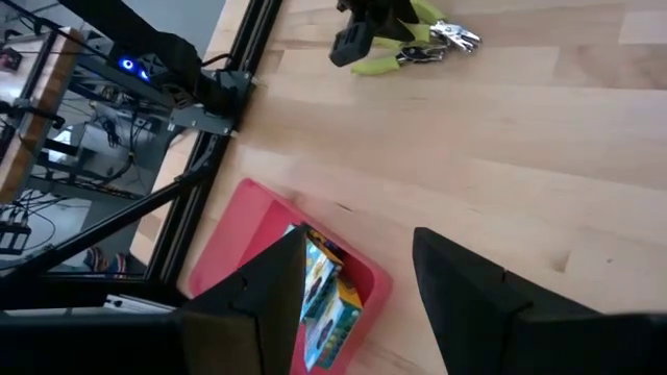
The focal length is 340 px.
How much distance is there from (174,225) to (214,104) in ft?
0.78

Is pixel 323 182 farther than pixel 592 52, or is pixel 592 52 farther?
pixel 323 182

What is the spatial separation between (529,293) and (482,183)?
1.098ft

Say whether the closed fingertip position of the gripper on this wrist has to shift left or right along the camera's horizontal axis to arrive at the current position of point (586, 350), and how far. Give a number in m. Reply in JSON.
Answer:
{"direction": "right", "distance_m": 0.023}

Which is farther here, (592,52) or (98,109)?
(98,109)

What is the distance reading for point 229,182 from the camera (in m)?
0.60

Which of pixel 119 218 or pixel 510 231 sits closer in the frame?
pixel 510 231

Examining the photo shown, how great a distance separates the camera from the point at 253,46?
0.64m

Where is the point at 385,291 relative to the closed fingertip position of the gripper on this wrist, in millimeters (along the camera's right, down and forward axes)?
(50, 103, 275)

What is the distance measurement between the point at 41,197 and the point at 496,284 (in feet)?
6.93

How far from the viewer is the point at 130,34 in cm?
44.8

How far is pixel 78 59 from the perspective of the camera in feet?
4.76

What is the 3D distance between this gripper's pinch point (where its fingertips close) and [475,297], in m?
0.04

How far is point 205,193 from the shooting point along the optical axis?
618mm

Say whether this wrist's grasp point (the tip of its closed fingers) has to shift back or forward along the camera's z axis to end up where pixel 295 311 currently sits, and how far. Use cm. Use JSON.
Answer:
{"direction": "back", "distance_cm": 2.2}

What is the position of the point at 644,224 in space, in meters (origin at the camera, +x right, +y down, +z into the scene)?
(0.273, 0.035, 0.292)

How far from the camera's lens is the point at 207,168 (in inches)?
23.97

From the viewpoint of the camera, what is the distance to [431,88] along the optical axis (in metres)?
0.44

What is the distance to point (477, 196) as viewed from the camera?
0.37 metres

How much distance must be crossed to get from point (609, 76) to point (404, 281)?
298 millimetres

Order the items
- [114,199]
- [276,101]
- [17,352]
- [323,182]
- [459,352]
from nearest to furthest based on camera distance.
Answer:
[17,352], [459,352], [323,182], [276,101], [114,199]

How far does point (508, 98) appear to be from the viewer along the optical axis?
381 mm

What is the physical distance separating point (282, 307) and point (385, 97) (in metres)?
0.43

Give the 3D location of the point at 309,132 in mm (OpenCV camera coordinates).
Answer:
(-35, -81, 530)

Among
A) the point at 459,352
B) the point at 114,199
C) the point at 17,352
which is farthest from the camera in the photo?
the point at 114,199

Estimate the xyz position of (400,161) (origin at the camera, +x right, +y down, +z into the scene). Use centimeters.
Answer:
(8.8, -2.9, 43.3)

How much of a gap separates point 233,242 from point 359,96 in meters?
0.29
